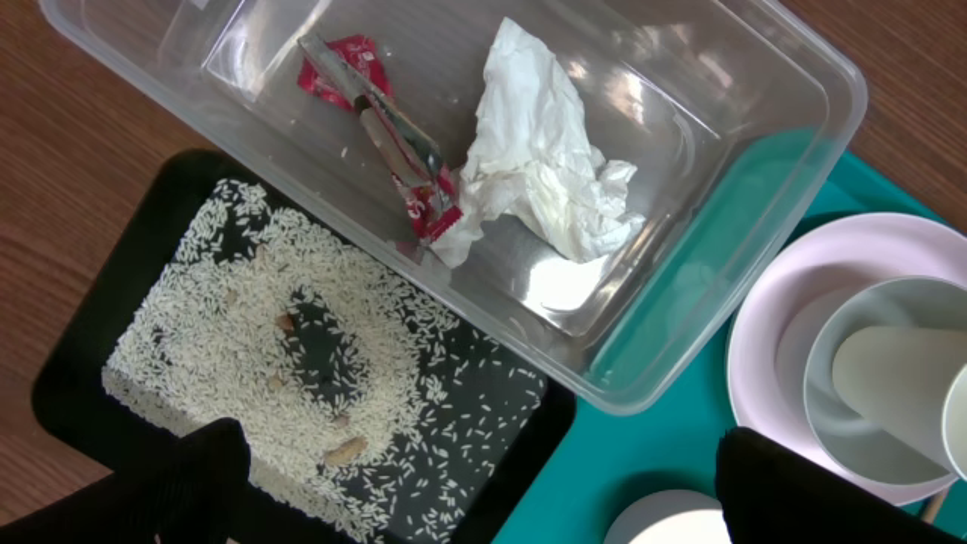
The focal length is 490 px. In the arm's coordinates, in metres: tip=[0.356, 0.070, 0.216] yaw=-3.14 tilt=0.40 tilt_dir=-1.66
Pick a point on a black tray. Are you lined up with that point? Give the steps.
Black tray: at (82, 416)
Where the gripper would land: (472, 334)
Gap right in the image ≈ -0.249 m
Gap up in the image ≈ -0.074 m
Image right, in the arm's axes = (cos(yaw), sin(yaw)) = (cos(-3.14), sin(-3.14)) = (-1.000, -0.002)
Image up, in the arm's axes = (-sin(yaw), cos(yaw)) = (0.002, -1.000)
Move = gap right * image right + gap up * image up = -0.249 * (-1.000, -0.002) + (-0.074) * (0.002, -1.000) = (0.249, 0.074) m
New position = tip + move = (0.356, 0.070) + (0.249, 0.074) = (0.605, 0.144) m
Length of the move = sqrt(0.249^2 + 0.074^2) = 0.260 m
Lined up (within 0.02 m)? 0.260 >= 0.02, so no
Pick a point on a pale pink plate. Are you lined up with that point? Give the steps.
Pale pink plate: at (871, 248)
Where the gripper would land: (472, 334)
Gap right in the image ≈ 0.255 m
Gap up in the image ≈ 0.041 m
Image right, in the arm's axes = (cos(yaw), sin(yaw)) = (cos(-3.14), sin(-3.14)) = (-1.000, -0.002)
Image up, in the arm's axes = (-sin(yaw), cos(yaw)) = (0.002, -1.000)
Move = gap right * image right + gap up * image up = 0.255 * (-1.000, -0.002) + 0.041 * (0.002, -1.000) = (-0.255, -0.042) m
New position = tip + move = (0.356, 0.070) + (-0.255, -0.042) = (0.101, 0.028) m
Length of the move = sqrt((-0.255)^2 + (-0.042)^2) = 0.258 m
Lined up (within 0.02 m)? 0.258 >= 0.02, so no
